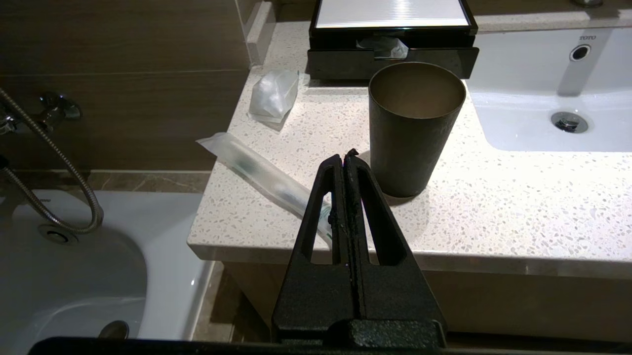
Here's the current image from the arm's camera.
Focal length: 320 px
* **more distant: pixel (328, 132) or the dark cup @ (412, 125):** pixel (328, 132)
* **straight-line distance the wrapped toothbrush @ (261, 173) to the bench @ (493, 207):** 23.5 cm
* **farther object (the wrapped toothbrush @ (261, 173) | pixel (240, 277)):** pixel (240, 277)
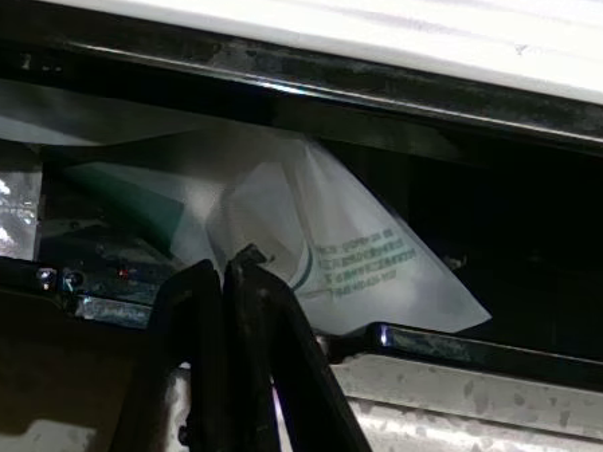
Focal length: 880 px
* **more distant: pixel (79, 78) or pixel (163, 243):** pixel (163, 243)
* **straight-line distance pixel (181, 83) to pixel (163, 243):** 4.2 cm
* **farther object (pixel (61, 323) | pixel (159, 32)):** pixel (61, 323)
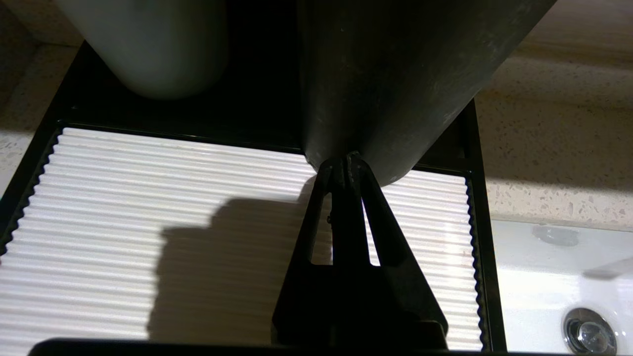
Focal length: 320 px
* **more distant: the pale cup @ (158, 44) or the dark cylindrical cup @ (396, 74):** the pale cup
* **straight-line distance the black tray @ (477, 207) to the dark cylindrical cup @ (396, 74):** 9.8 cm
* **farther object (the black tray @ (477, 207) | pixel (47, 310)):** the black tray @ (477, 207)
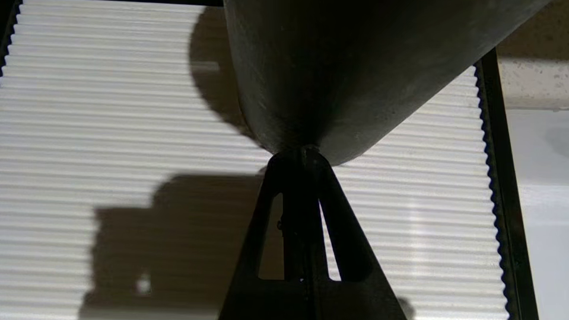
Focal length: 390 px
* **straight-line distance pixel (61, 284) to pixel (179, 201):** 4.8 cm
